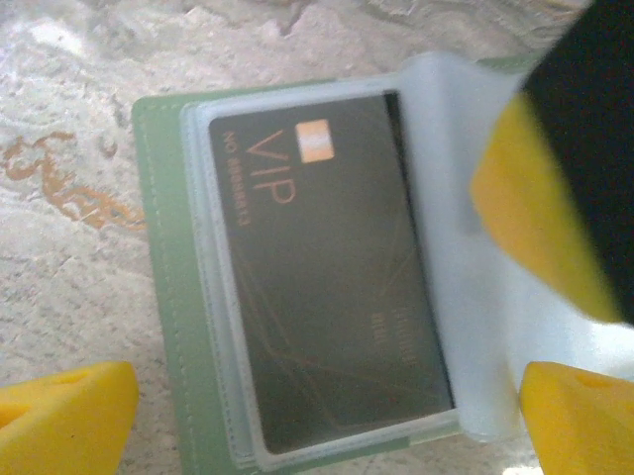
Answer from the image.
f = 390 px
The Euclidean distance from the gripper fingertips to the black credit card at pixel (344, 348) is 0.010 metres.
